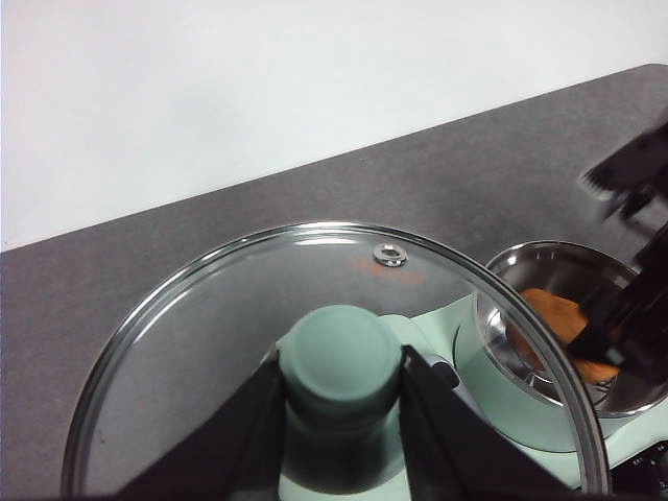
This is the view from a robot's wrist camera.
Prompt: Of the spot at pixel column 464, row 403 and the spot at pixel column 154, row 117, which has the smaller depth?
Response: The spot at pixel column 464, row 403.

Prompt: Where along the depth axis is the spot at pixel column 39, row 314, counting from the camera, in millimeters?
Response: 534mm.

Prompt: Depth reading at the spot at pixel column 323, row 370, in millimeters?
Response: 106mm.

